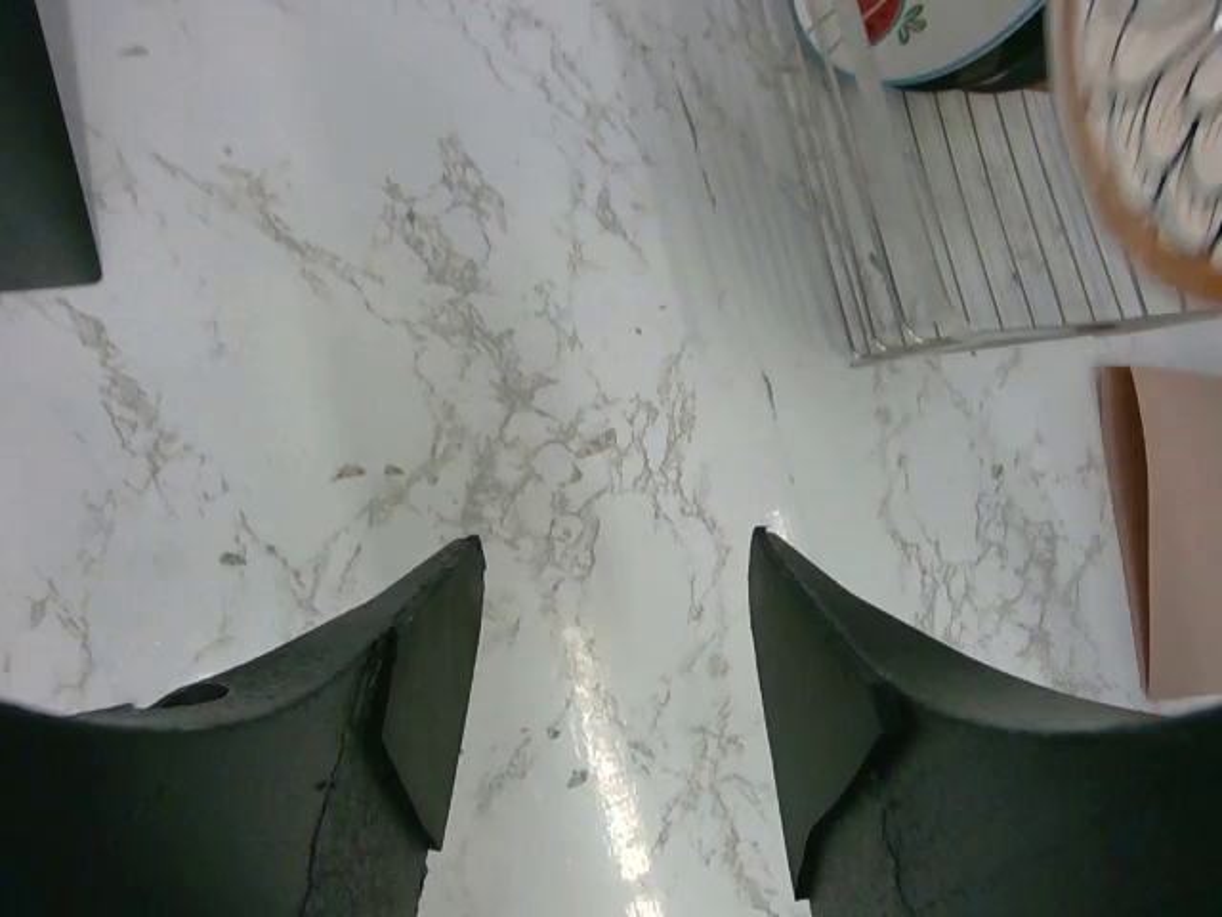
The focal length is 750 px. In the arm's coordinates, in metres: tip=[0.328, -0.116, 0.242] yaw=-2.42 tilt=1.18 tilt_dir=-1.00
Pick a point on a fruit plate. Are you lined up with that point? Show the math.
Fruit plate: at (923, 39)
Going straight down, the gripper lands at: (460, 622)
Gap right in the picture ~ 0.247 m
Gap up in the picture ~ 0.341 m
Picture right, in the arm's axes = (cos(yaw), sin(yaw)) = (cos(-2.42), sin(-2.42)) = (-0.751, -0.661)
Picture up, in the arm's axes = (-sin(yaw), cos(yaw)) = (0.661, -0.751)
Move = gap right * picture right + gap up * picture up = 0.247 * (-0.751, -0.661) + 0.341 * (0.661, -0.751) = (0.040, -0.419) m
Goal = tip + move = (0.328, -0.116) + (0.040, -0.419) = (0.368, -0.535) m
Distance to move = sqrt(0.040**2 + (-0.419)**2) = 0.421 m
Lined up (within 0.02 m)? 0.421 >= 0.02, so no
